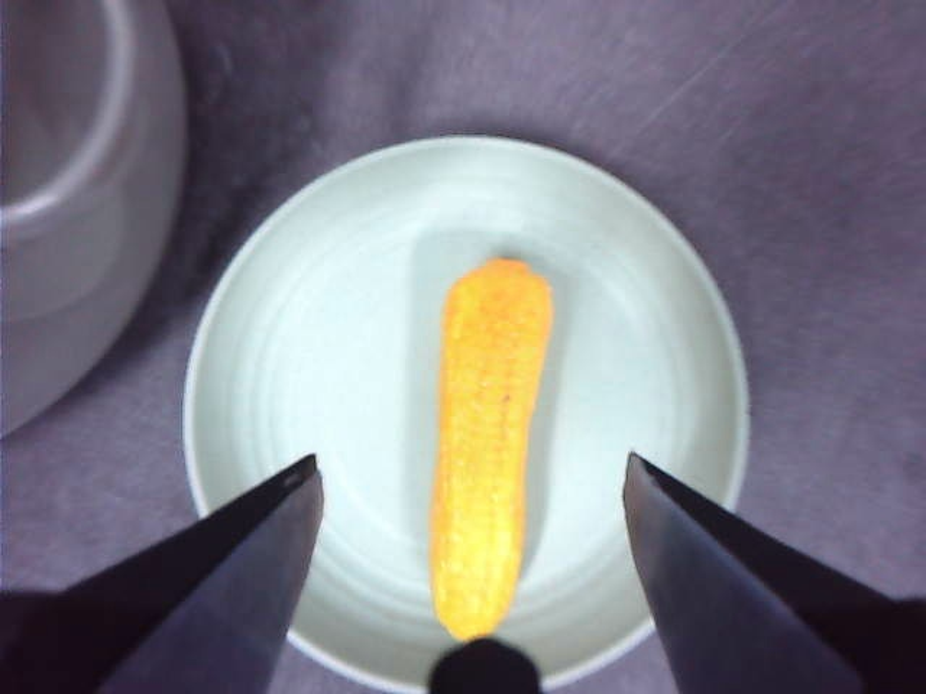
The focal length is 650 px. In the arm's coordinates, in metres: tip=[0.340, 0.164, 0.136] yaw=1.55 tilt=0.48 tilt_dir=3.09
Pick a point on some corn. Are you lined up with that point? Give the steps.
Corn: pixel (491, 435)
Going straight down, the gripper lands at: (467, 449)
Error right in the picture ≈ 0.009 m
Error up in the picture ≈ 0.004 m
Picture right, in the arm's axes = (cos(yaw), sin(yaw)) = (cos(1.55), sin(1.55)) = (0.021, 1.000)
Picture up, in the arm's axes = (-sin(yaw), cos(yaw)) = (-1.000, 0.021)
Move = error right × picture right + error up × picture up = 0.009 × (0.021, 1.000) + 0.004 × (-1.000, 0.021) = (-0.004, 0.009) m
Goal = tip + move = (0.340, 0.164) + (-0.004, 0.009) = (0.336, 0.173) m
Length of the move = √((-0.004)² + 0.009²) = 0.010 m
Lined up (within 0.02 m)? 0.010 < 0.02, so yes
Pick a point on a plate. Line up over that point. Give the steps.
Plate: pixel (291, 349)
Going straight down, the gripper lands at: (467, 449)
Error right in the picture ≈ -0.068 m
Error up in the picture ≈ 0.036 m
Picture right, in the arm's axes = (cos(yaw), sin(yaw)) = (cos(1.55), sin(1.55)) = (0.021, 1.000)
Picture up, in the arm's axes = (-sin(yaw), cos(yaw)) = (-1.000, 0.021)
Move = error right × picture right + error up × picture up = -0.068 × (0.021, 1.000) + 0.036 × (-1.000, 0.021) = (-0.037, -0.067) m
Goal = tip + move = (0.340, 0.164) + (-0.037, -0.067) = (0.303, 0.097) m
Length of the move = √((-0.037)² + (-0.067)²) = 0.077 m
Lined up to begin with (within 0.02 m)? 0.077 ≥ 0.02, so no
